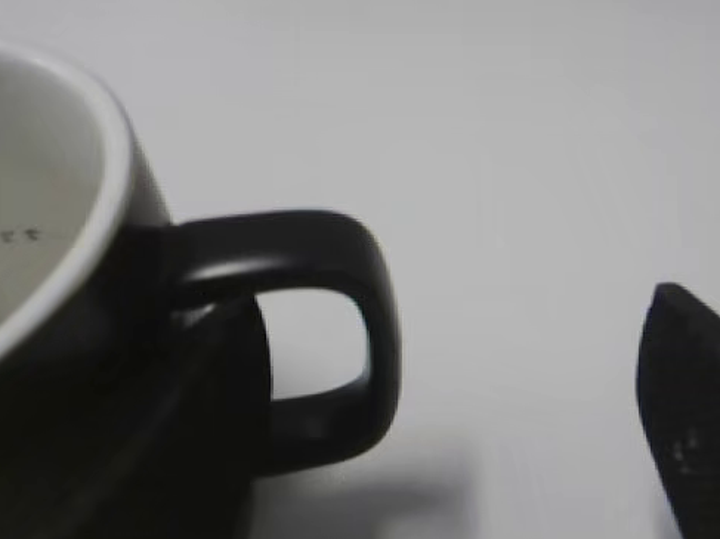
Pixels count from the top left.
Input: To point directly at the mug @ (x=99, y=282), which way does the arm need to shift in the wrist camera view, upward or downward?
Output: up
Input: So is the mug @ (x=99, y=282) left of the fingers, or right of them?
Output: left
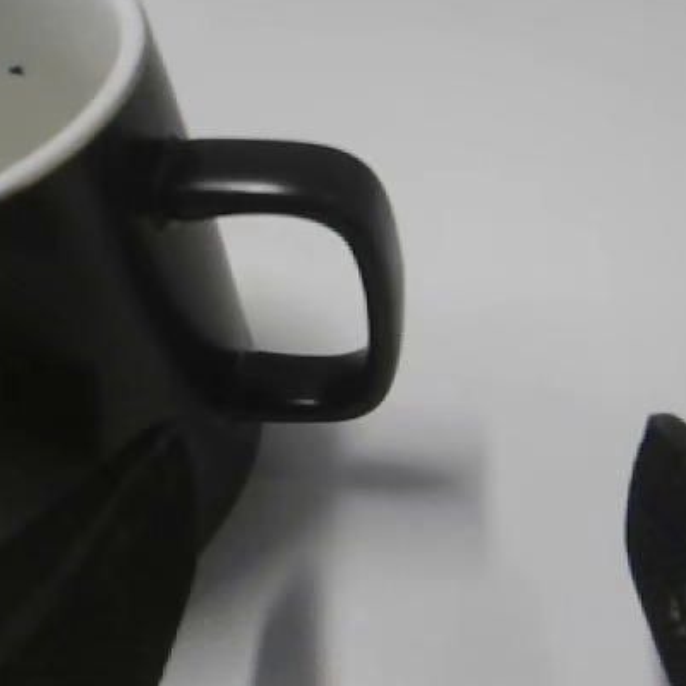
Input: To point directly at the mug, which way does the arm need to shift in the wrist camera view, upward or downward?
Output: up
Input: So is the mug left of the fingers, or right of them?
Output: left
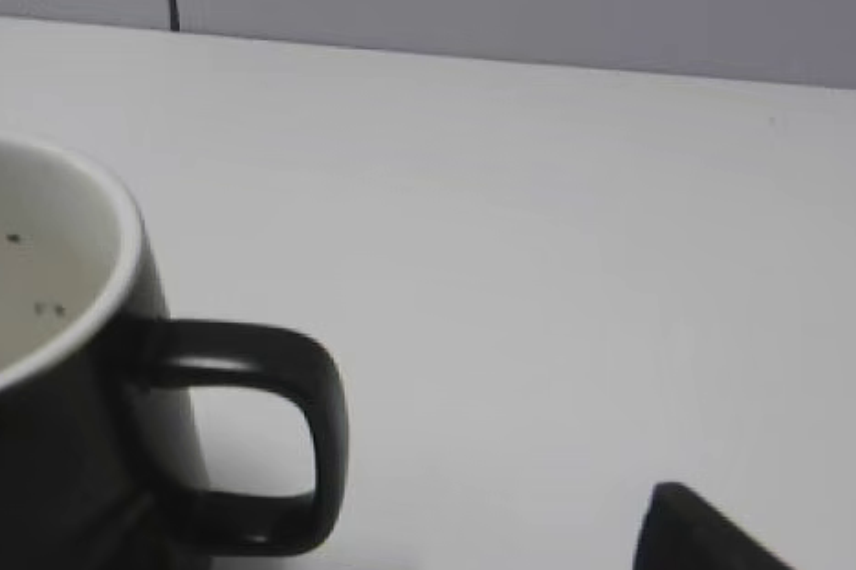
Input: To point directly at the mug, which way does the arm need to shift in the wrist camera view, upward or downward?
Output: up
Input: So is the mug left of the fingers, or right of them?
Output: left
